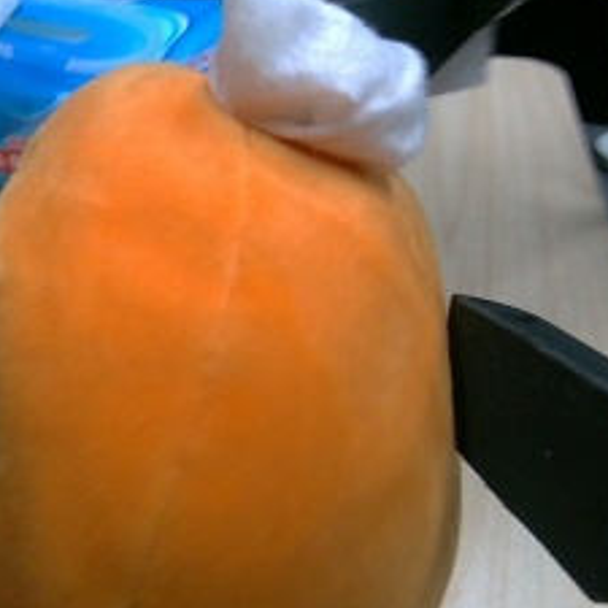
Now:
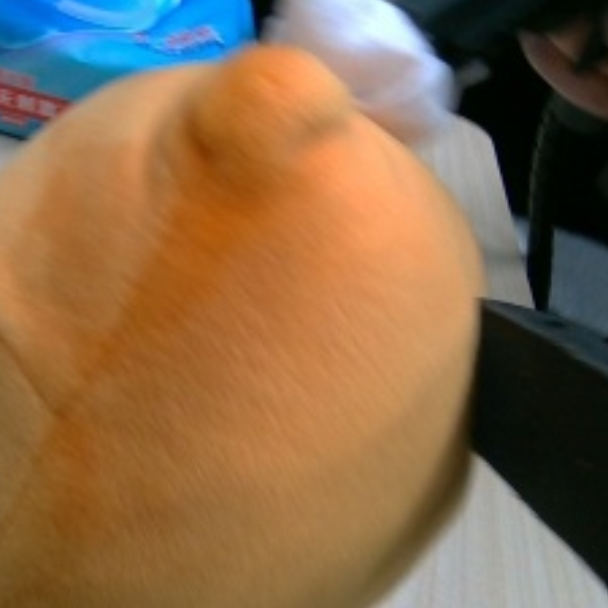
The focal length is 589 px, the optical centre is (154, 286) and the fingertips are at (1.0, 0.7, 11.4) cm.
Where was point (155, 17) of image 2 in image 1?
[162, 51]
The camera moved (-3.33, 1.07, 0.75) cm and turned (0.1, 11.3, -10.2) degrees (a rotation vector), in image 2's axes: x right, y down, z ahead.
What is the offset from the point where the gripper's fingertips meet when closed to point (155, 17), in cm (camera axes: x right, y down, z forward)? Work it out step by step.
In image 1: (162, 51)
Lens distortion: small
Without the rotation = (162, 51) rotated by (-0.1, -11.3, 10.2) degrees = (88, 45)
Parallax in x = 88 - 155 = -67 px
Pixels from centre = 88 - 154 = -66 px
Depth = (focal length · move right - pixels from centre · move ahead) / parallax = (589 · (-3.33) - (-66) · 0.75) / (-67) = (-1961.37 - (-49.5)) / (-67) = -1911.87 / (-67) = 28.5 cm
Right of the camera = (x - centre x) · depth / focal length = (155 - 154) · 28.5 / 589 = 0.0 cm
Down from the camera = (y - centre y) · depth / focal length = (17 - 286) · 28.5 / 589 = -13.0 cm
From the fingertips = (right, down, depth) - fingertips = (0.0, -13.0, 28.5) - (1.0, 0.7, 11.4) = (-1.0, -13.7, 17.1) cm
Between the fingers? no
